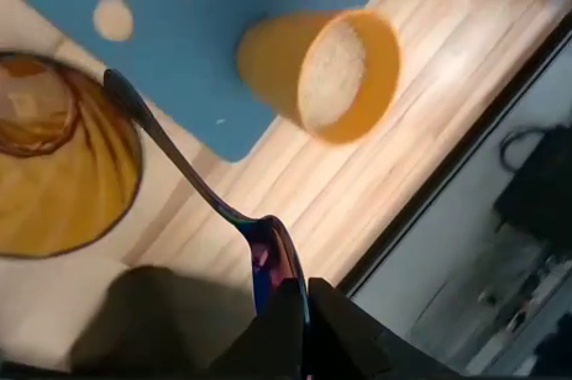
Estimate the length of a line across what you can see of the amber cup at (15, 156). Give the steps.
Actual size ~ 13.8 cm
Edges: (15, 52), (15, 256)
Apparent size = 256 - 52 = 204 px
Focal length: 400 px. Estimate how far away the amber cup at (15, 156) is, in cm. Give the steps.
Depth = focal length * actual size / apparent size = 400 * 13.8 / 204 = 27.1 cm
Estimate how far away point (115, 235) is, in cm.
32.0
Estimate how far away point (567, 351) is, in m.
2.359
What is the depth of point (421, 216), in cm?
49.8
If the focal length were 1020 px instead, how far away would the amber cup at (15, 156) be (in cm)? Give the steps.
Depth = focal length * actual size / apparent size = 1020 * 13.8 / 204 = 69.0 cm
